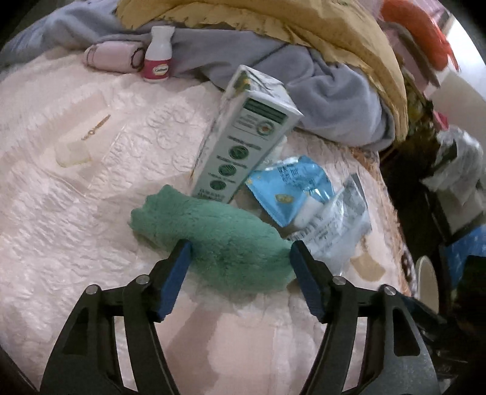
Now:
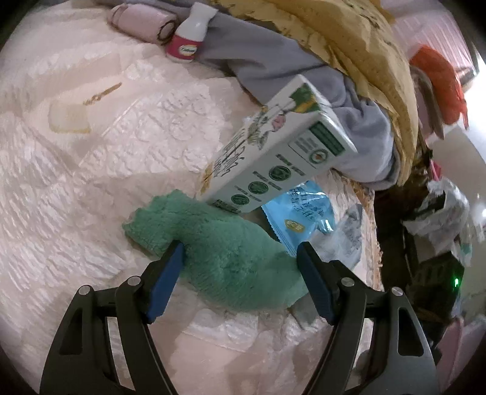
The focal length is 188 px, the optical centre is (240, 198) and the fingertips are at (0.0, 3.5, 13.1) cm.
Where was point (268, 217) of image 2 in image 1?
[257, 195]
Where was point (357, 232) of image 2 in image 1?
[357, 198]
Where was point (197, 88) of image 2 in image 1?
[175, 101]
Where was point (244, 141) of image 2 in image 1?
[209, 134]
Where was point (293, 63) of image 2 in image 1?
[256, 53]
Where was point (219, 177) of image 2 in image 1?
[196, 169]
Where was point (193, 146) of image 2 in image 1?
[180, 151]
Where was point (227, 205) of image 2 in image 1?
[209, 193]
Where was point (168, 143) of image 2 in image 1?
[158, 153]
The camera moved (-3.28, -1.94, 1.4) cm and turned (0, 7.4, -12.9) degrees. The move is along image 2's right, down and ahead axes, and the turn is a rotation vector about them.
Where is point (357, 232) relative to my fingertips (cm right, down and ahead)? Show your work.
Same point in image 1: (357, 198)
Lens distortion: too large to triangulate
Depth ≈ 17.8 cm
Right of the camera ≈ 13.1 cm
Down from the camera ≈ 3.8 cm
Offset = (right, down, depth) - fingertips = (13.1, 3.8, 17.8) - (0.0, 3.5, 13.1) = (13.1, 0.3, 4.7) cm
Between the fingers? no
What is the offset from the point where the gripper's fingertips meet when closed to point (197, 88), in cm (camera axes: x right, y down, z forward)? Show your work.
Same point in image 1: (175, 101)
Lens distortion: large, but it mostly cancels out here
With the camera's turn undone = (175, 101) rotated by (0, -7.4, 12.9) degrees = (172, 81)
Parallax in x = 172 - 197 = -25 px
Pixels from centre = 172 - 240 = -68 px
Depth = (focal length × move right - pixels from centre × move ahead) / parallax = (188 × (-3.28) - (-68) × 1.4) / (-25) = (-616.64 - (-95.2)) / (-25) = -521.44 / (-25) = 20.9 cm
Right of the camera ≈ -5.6 cm
Down from the camera ≈ -14.3 cm
Offset = (right, down, depth) - fingertips = (-5.6, -14.3, 20.9) - (0.0, 3.5, 13.1) = (-5.6, -17.8, 7.8) cm
Between the fingers? no
